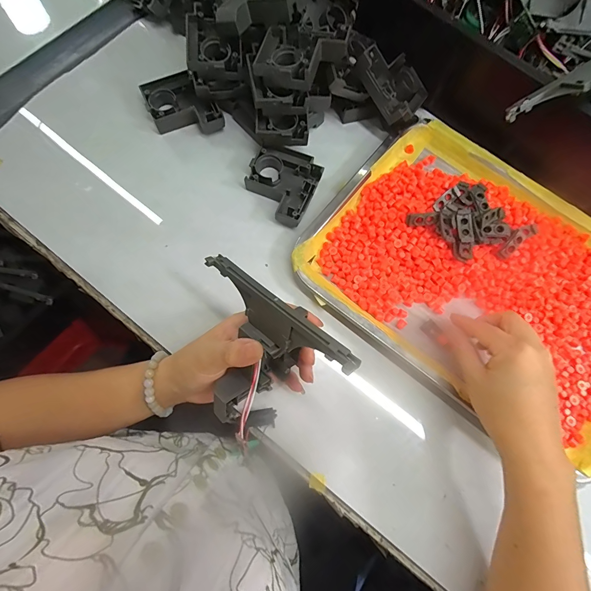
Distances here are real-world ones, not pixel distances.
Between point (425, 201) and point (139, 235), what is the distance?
315mm

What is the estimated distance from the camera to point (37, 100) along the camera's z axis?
402mm

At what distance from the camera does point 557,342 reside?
335 millimetres

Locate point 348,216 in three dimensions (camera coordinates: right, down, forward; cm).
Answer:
(5.9, -8.7, 36.9)

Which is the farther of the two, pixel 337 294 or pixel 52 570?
pixel 337 294

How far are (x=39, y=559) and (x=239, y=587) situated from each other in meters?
0.109

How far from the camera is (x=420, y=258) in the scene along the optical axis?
1.149 feet

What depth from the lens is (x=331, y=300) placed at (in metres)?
0.329

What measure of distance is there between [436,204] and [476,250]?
0.066 m

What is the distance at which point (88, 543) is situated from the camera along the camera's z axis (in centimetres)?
18.6

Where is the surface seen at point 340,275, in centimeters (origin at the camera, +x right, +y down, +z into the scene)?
(4.7, -2.1, 35.1)

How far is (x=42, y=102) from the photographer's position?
15.81 inches

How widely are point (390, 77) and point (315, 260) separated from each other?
232 mm

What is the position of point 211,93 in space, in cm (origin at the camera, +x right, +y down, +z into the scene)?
(-9.3, -22.3, 36.9)

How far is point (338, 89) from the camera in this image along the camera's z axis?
0.365m

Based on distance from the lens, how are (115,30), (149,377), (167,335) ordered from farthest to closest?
(115,30)
(167,335)
(149,377)

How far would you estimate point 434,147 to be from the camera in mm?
405

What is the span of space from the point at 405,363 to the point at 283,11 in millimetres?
368

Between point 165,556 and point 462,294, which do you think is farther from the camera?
point 462,294

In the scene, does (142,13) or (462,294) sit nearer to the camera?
(462,294)

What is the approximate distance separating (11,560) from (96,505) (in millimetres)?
41

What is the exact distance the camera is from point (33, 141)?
0.358 metres

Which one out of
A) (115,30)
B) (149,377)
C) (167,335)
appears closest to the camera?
(149,377)
